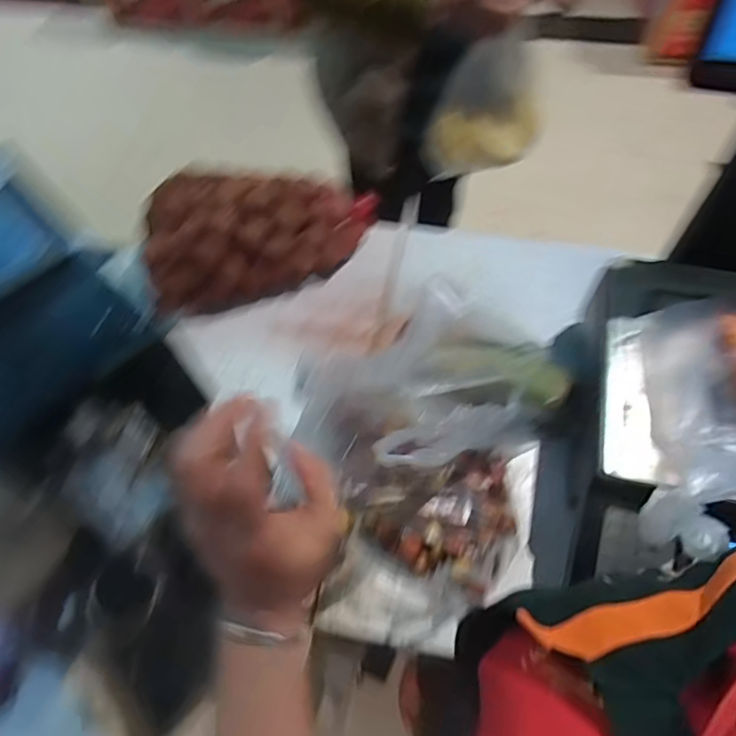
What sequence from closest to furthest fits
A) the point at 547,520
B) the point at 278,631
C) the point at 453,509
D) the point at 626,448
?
the point at 278,631 < the point at 626,448 < the point at 453,509 < the point at 547,520

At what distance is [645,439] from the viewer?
54.7cm

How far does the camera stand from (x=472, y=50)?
79.4cm

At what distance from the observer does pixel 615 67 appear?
2.049 m

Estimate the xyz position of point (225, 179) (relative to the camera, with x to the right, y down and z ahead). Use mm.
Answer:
(-198, -262, 740)

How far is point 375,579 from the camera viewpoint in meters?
0.639

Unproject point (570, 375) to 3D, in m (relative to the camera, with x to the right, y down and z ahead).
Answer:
(0.256, 0.009, 0.677)

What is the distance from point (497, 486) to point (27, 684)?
0.571 meters

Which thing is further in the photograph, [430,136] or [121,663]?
[430,136]

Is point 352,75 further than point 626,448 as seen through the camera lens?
Yes

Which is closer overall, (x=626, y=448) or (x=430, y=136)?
(x=626, y=448)

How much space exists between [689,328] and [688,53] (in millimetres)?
1763

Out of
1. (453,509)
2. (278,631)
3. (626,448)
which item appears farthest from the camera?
(453,509)

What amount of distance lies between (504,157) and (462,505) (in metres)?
0.639

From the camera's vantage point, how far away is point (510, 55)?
0.840 metres

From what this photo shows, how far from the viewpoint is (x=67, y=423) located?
0.358m

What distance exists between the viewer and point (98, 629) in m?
0.571

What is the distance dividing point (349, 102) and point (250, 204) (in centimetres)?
40.4

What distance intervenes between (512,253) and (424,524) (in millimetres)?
445

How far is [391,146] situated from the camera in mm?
1036

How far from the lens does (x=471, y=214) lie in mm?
2106

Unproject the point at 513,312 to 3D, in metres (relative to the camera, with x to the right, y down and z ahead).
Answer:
(0.229, -0.087, 0.839)

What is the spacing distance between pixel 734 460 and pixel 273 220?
61.4 centimetres
